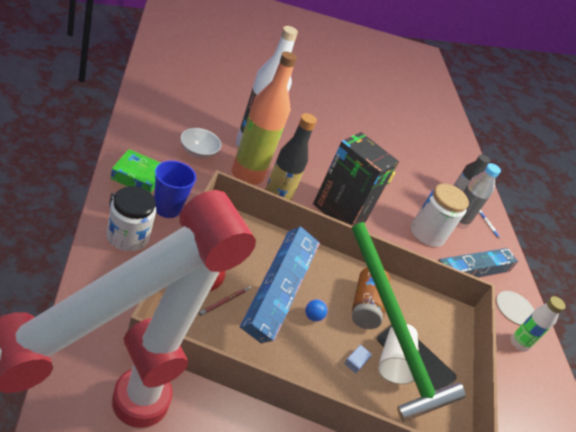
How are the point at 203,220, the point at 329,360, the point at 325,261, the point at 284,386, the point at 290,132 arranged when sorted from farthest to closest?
the point at 290,132, the point at 325,261, the point at 329,360, the point at 284,386, the point at 203,220

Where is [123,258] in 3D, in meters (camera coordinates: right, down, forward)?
(-0.291, 0.076, 1.113)

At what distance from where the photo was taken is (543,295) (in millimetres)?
2730

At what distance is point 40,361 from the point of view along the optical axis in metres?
0.721

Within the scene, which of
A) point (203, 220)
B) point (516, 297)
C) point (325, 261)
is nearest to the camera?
point (203, 220)

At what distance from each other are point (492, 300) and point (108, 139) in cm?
84.9

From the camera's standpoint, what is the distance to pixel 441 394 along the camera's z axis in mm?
1013

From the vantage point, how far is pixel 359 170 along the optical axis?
4.138 ft

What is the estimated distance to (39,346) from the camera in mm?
717

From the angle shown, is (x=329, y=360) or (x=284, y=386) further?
(x=329, y=360)

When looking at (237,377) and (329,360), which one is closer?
(237,377)

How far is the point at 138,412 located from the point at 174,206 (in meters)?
0.427

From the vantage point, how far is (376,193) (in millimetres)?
1304

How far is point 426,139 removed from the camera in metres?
1.733

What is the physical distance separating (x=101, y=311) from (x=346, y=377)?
0.506 metres

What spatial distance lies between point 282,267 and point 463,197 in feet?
1.709

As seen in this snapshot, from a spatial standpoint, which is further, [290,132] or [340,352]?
[290,132]

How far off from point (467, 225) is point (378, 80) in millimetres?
614

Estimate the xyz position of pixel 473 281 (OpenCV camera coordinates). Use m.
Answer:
(0.371, 0.130, 1.256)

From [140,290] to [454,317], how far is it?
0.755 metres

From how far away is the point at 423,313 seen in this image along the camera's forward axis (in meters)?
1.240

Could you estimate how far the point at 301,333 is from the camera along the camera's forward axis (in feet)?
3.646

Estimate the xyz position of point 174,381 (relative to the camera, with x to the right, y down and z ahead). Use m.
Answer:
(-0.176, 0.255, 0.972)
